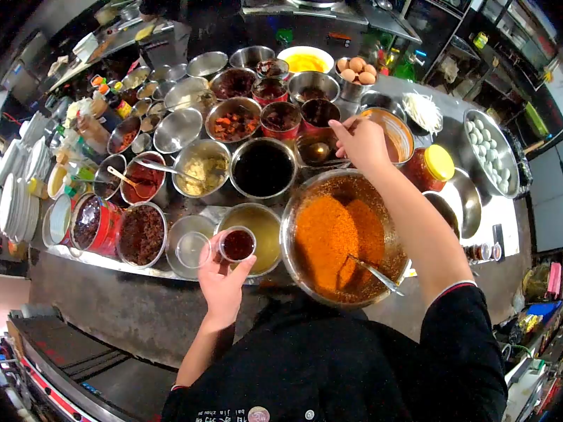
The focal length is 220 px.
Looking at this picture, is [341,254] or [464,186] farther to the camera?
[464,186]

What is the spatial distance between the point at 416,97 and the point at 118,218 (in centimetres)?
106.5

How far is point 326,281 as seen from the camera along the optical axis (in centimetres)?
48.9

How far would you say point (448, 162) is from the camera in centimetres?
41.6

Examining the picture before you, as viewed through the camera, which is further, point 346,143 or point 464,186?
point 464,186

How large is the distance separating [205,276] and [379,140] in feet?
1.118

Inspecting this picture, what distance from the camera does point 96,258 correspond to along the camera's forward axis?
55.9 centimetres

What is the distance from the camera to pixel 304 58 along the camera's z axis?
26.43 inches

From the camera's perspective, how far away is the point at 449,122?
0.735 m

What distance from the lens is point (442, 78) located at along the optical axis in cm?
150.2

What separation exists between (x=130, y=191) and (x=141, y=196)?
41 millimetres

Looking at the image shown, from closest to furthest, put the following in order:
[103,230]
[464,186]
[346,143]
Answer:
[346,143] < [103,230] < [464,186]

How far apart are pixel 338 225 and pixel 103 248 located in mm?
628

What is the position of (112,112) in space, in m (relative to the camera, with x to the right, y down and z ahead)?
(-0.604, -0.359, 0.537)

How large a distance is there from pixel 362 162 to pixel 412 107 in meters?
0.551

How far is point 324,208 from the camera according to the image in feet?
1.749

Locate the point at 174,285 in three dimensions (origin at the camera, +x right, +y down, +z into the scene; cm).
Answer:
(-73.4, 51.1, 129.3)

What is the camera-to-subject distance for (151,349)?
4.015 ft

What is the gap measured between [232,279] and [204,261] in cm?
5.2

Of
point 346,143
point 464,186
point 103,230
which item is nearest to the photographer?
point 346,143

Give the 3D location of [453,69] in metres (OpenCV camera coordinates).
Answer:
(1.712, -1.415, 1.272)

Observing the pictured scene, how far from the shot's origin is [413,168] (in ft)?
1.553
